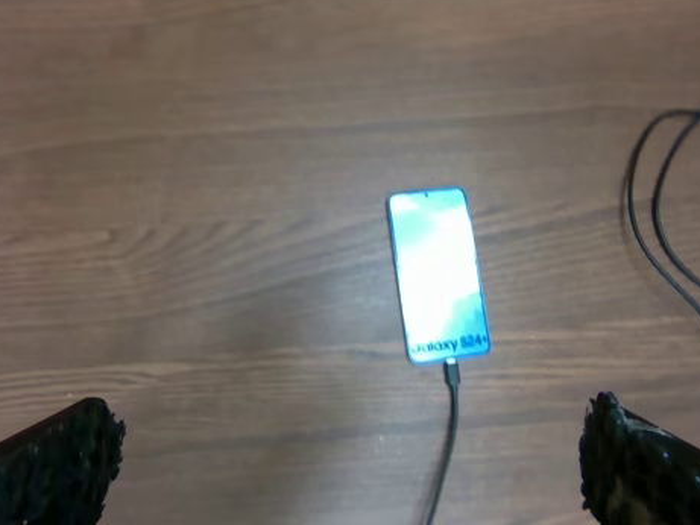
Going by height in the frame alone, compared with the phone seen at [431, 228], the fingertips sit lower.
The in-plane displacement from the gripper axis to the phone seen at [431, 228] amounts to 70 mm to the right and 111 mm down.
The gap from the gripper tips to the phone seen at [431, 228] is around 378 mm.
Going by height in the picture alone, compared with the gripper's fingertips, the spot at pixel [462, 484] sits lower.
